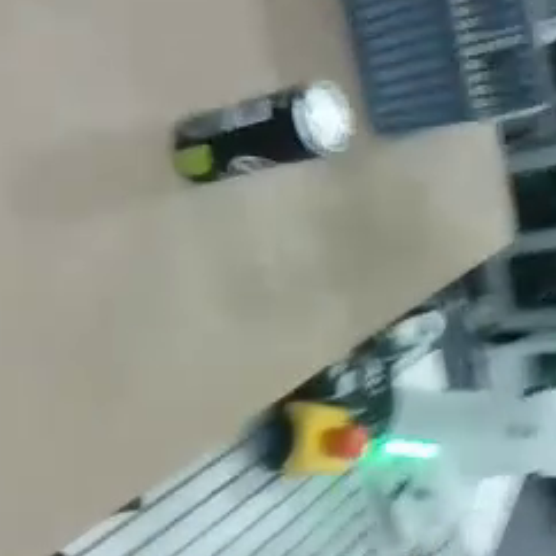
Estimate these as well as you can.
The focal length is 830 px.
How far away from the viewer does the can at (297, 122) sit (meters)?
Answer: ~0.577 m
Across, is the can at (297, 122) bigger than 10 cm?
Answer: no
